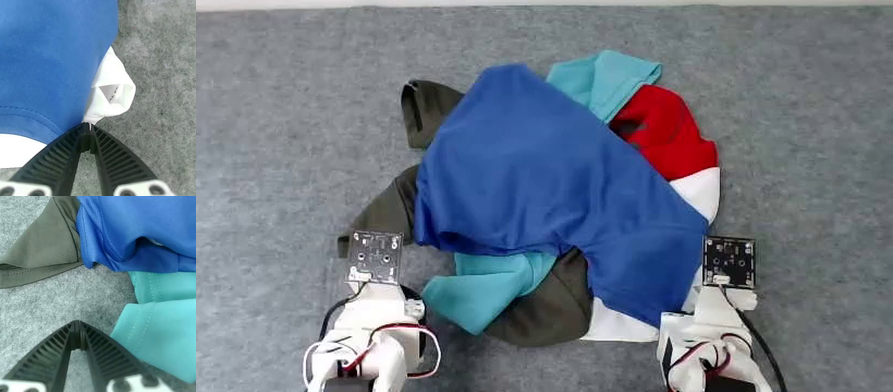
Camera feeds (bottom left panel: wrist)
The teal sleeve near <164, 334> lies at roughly 0.114 meters from the camera.
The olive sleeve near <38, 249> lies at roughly 0.175 meters from the camera.
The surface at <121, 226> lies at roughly 0.122 meters from the camera.
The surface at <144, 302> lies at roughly 0.148 meters from the camera.
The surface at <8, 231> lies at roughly 0.182 meters from the camera.
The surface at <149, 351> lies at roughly 0.116 meters from the camera.
